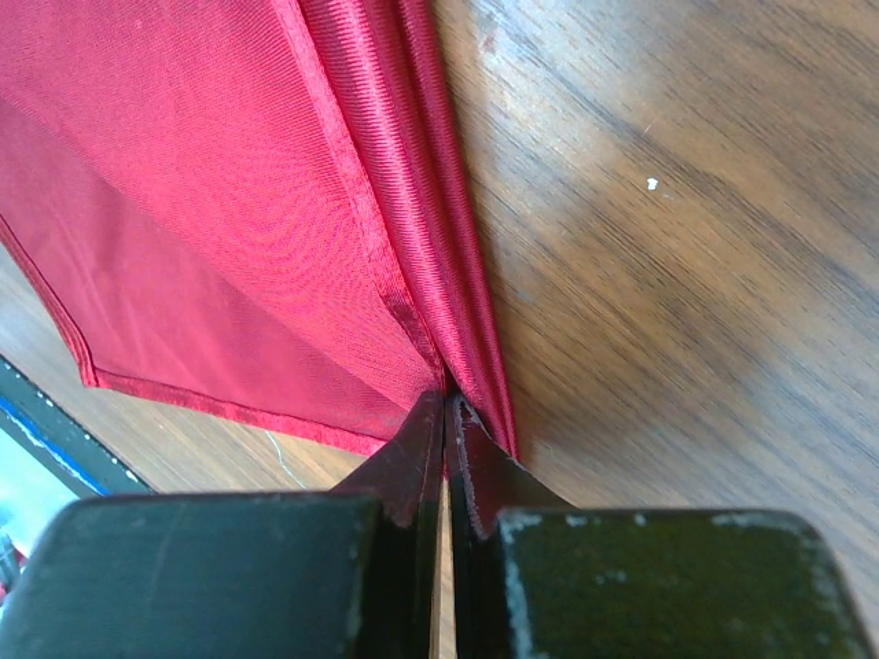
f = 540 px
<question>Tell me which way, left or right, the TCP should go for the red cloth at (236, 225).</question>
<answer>Should be left.</answer>
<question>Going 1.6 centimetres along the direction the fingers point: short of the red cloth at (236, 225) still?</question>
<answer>yes</answer>
